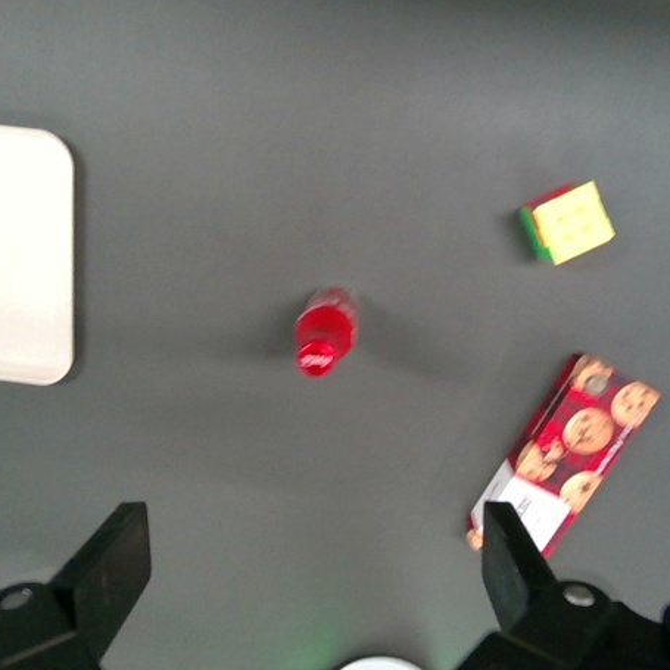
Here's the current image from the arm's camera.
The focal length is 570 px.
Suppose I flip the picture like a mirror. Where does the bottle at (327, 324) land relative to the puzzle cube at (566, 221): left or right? Right.
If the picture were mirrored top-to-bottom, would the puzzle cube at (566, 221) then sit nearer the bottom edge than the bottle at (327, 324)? Yes.
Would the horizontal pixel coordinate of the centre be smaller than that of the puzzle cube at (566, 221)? Yes.
